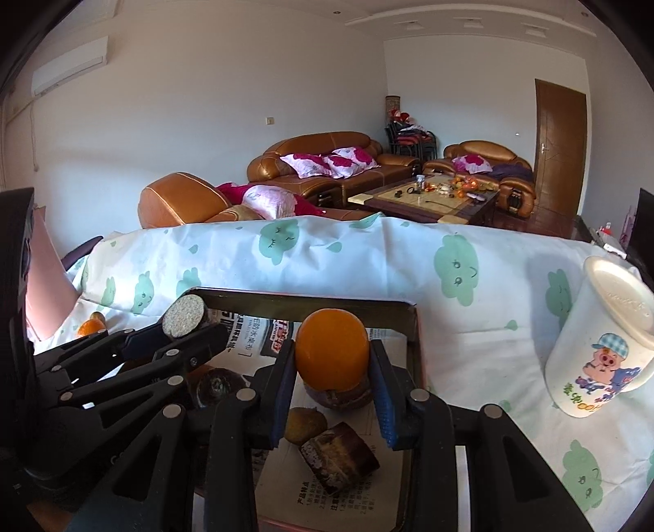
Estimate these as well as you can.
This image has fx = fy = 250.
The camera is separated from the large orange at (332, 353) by 0.102 metres.
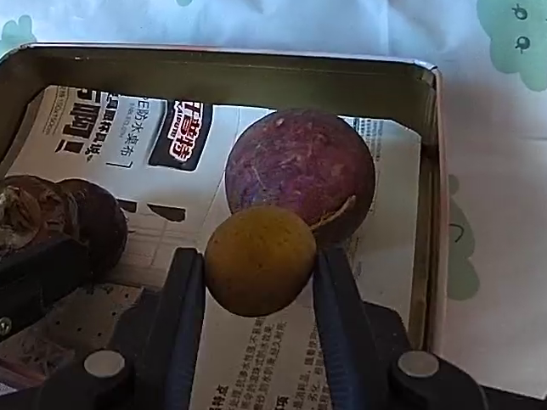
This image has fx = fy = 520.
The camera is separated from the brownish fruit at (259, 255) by 0.103 metres.
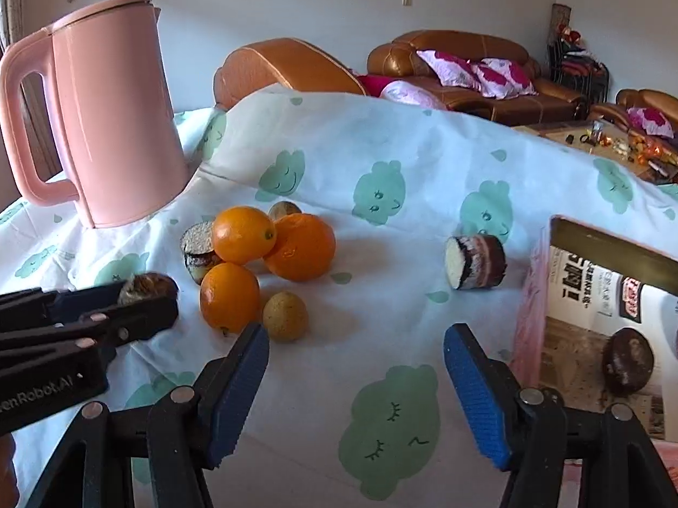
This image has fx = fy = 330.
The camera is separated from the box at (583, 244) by 0.191 metres.
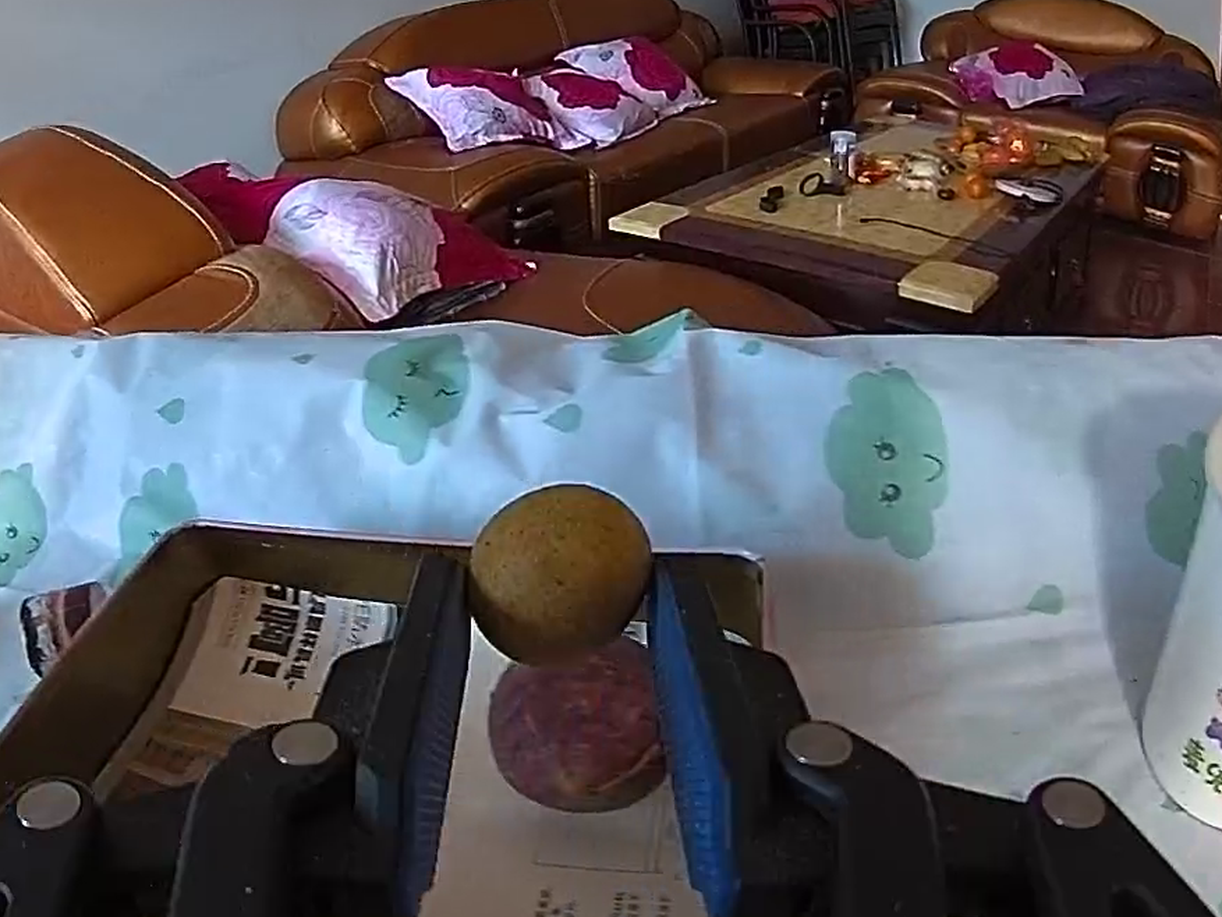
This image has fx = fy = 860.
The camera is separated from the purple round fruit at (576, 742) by 0.188 metres.
